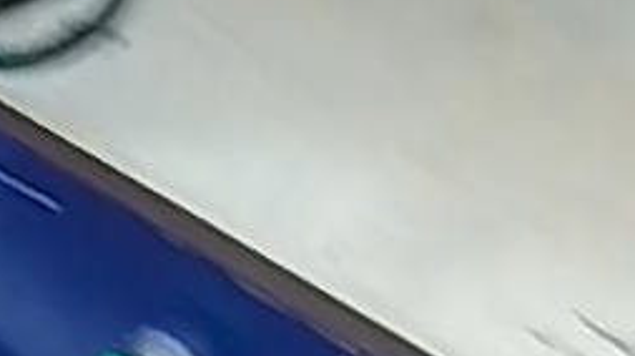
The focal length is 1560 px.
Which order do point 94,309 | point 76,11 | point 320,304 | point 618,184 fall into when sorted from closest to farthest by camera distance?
point 320,304 < point 618,184 < point 76,11 < point 94,309

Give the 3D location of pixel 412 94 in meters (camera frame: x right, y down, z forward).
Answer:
(0.036, -0.032, 0.607)

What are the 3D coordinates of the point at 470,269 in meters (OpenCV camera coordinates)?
(0.050, 0.030, 0.528)

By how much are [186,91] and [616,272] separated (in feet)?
0.575

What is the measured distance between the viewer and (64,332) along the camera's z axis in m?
0.727

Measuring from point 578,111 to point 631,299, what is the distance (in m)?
0.103

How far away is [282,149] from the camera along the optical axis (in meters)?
0.574

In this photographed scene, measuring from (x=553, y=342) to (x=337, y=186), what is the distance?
10.0 cm

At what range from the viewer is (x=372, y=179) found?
22.23 inches

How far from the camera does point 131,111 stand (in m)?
0.586

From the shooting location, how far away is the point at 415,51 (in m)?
0.622

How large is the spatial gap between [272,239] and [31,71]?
144 millimetres

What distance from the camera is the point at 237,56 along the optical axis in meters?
0.618

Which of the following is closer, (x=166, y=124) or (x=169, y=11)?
(x=166, y=124)

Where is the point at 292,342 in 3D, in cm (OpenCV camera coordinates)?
(-1.0, 6.2, 59.3)

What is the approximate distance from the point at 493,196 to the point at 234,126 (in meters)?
0.099

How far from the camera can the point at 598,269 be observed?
528mm

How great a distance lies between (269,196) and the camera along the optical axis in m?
0.547

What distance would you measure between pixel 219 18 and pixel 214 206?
0.416 feet

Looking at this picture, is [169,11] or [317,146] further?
[169,11]

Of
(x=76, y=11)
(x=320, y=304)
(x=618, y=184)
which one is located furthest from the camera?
(x=76, y=11)

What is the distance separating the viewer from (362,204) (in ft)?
1.810
